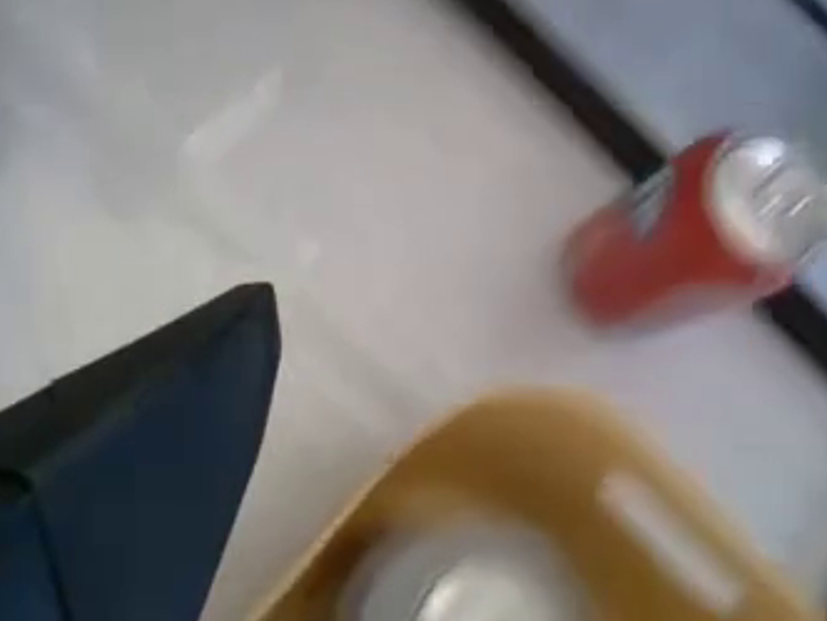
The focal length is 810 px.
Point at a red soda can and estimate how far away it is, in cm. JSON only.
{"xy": [696, 245], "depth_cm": 29.9}
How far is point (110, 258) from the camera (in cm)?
33.7
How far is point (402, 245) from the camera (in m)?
0.38
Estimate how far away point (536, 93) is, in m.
0.44
